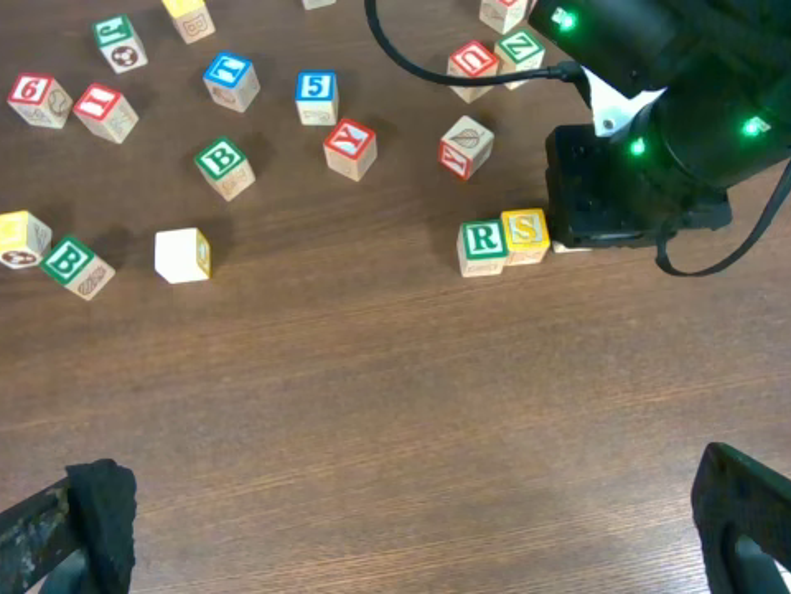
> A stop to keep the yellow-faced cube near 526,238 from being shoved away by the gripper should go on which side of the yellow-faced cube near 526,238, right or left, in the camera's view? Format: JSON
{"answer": "right"}
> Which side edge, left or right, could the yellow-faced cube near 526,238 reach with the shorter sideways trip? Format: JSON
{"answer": "right"}
